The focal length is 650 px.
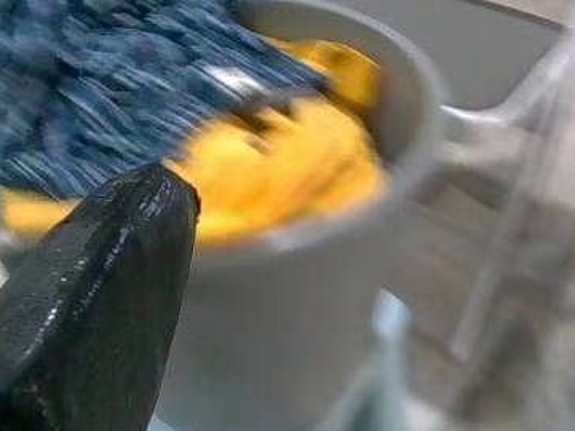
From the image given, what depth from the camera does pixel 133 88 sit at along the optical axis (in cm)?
41.9

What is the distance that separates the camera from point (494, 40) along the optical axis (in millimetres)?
869

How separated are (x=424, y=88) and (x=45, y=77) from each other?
25.4 cm

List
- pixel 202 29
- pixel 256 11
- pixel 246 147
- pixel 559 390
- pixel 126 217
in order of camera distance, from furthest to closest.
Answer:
pixel 559 390 > pixel 256 11 > pixel 202 29 > pixel 246 147 > pixel 126 217

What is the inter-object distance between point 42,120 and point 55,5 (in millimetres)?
95

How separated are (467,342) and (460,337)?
2.9 centimetres

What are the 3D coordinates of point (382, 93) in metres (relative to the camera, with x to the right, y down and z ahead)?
(0.080, -0.102, 0.531)

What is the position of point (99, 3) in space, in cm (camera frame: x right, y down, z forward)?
(-13.7, -15.6, 48.4)

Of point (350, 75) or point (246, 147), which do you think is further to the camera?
point (350, 75)

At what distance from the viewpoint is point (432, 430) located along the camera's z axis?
91.9 cm

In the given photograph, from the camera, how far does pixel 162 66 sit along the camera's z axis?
0.435 m

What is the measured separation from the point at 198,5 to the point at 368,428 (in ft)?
1.847

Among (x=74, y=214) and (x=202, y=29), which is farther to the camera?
(x=202, y=29)

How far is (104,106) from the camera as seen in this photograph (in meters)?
0.412

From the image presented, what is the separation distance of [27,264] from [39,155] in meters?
0.337

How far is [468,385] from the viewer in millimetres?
966

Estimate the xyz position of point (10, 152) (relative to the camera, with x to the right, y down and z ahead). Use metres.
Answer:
(-0.158, -0.037, 0.389)

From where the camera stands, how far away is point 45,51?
1.398 feet

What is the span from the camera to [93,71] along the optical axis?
42.9 cm

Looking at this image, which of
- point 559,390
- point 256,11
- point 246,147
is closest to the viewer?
point 246,147

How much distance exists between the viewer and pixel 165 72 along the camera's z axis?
0.434 m

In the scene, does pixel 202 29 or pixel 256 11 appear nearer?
pixel 202 29

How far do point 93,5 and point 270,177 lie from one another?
21.3 centimetres
